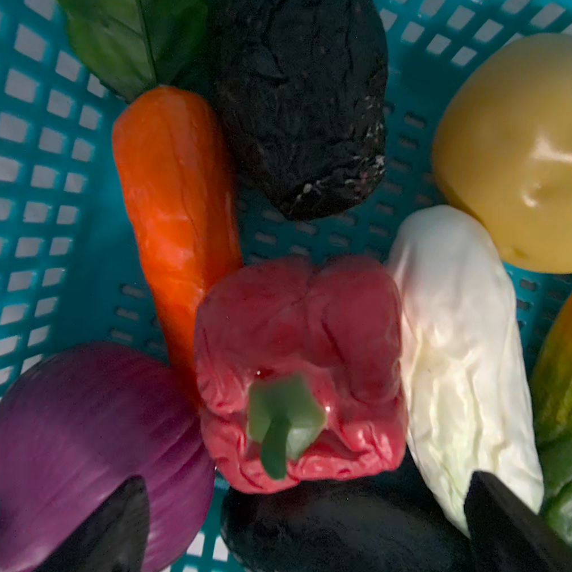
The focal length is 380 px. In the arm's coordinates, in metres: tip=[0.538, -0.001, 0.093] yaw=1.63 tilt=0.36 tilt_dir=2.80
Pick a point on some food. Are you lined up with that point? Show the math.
Food: pixel (302, 364)
Going straight down, the gripper lands at: (299, 472)
Gap right in the picture ≈ 0.002 m
Gap up in the picture ≈ 0.027 m
Picture right, in the arm's axes = (cos(yaw), sin(yaw)) = (cos(1.63), sin(1.63)) = (-0.059, 0.998)
Picture up, in the arm's axes = (-sin(yaw), cos(yaw)) = (-0.998, -0.059)
Move = gap right × picture right + gap up × picture up = 0.002 × (-0.059, 0.998) + 0.027 × (-0.998, -0.059) = (-0.027, 0.000) m
New position = tip + move = (0.538, -0.001) + (-0.027, 0.000) = (0.511, -0.001) m
Length of the move = √((-0.027)² + 0.000²) = 0.027 m
Lined up (within 0.02 m)? 0.027 ≥ 0.02, so no
